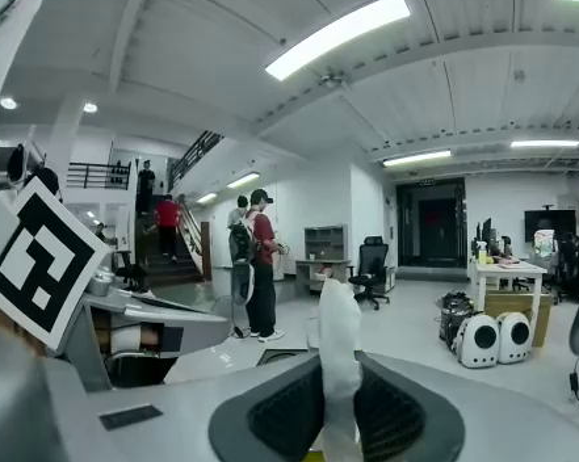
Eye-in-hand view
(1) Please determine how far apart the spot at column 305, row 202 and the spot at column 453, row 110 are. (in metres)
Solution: roughly 2.88 m
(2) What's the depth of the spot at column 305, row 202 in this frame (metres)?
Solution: roughly 3.79 m
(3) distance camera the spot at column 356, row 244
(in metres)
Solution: roughly 3.16 m
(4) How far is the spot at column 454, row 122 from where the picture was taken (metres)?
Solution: roughly 2.16 m
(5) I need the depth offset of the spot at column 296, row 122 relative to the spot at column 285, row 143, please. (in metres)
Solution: roughly -0.47 m
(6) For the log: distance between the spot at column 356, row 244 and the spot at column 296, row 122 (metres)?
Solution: roughly 2.16 m
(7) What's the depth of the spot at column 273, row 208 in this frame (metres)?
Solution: roughly 4.43 m
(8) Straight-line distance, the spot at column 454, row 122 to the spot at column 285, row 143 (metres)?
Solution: roughly 2.75 m
